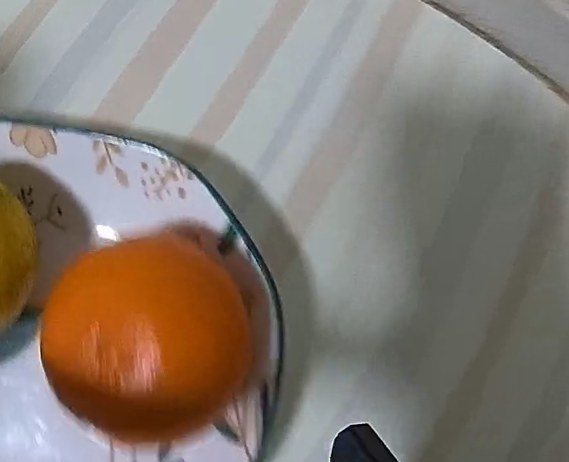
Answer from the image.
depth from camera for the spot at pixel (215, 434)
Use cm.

16.0 cm

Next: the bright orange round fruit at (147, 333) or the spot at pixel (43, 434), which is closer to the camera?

The bright orange round fruit at (147, 333)

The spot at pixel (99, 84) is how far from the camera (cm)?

20.0 cm

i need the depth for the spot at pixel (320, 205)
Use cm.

19.9 cm

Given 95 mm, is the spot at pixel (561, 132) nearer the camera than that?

Nope

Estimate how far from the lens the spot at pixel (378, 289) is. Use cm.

19.5 cm

